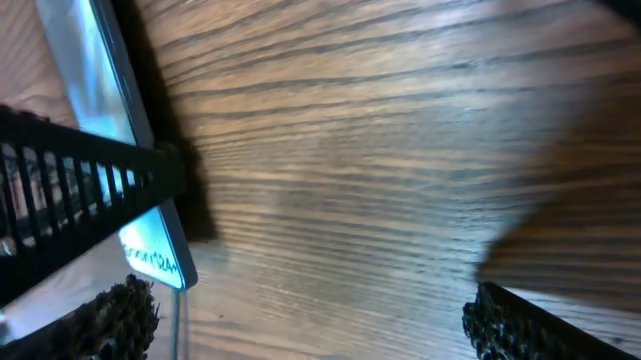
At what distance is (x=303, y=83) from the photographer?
113mm

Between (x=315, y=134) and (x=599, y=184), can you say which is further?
(x=315, y=134)

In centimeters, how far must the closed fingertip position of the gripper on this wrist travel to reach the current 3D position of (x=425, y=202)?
4.6

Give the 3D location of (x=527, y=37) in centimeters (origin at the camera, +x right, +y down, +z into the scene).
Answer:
(5.0, -3.4, 7.7)

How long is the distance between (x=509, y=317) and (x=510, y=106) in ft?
0.17

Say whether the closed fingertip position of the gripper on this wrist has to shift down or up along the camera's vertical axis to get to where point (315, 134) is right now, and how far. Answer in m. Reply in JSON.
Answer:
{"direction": "up", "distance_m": 0.051}

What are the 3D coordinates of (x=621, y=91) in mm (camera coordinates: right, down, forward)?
(68, -20, 72)

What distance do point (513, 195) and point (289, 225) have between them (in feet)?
0.28

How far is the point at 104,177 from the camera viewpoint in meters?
0.13

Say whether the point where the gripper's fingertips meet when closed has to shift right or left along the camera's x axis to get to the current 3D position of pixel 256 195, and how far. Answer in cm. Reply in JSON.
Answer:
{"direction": "left", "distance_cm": 2.7}

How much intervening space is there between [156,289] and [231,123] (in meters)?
0.16

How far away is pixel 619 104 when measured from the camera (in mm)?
73

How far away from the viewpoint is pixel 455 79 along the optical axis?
0.291 feet

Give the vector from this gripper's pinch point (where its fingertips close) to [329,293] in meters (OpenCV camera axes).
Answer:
(0.005, 0.016, 0.048)

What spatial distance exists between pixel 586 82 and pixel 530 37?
0.02 metres

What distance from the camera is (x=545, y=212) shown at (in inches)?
3.48

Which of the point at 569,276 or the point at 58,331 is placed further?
the point at 569,276

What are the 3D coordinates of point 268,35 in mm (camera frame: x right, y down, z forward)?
(-17, -50, 113)

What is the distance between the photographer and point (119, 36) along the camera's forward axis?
14.0cm

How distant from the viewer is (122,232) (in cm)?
17.5

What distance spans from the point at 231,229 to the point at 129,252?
63mm

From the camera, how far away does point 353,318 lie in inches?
5.54

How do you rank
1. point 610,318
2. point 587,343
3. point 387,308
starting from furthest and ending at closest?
point 387,308 > point 610,318 > point 587,343

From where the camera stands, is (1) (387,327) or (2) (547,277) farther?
(1) (387,327)

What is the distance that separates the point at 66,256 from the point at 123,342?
4.7 centimetres

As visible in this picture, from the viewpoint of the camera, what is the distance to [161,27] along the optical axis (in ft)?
0.45

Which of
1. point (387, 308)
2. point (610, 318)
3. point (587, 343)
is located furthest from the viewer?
point (387, 308)
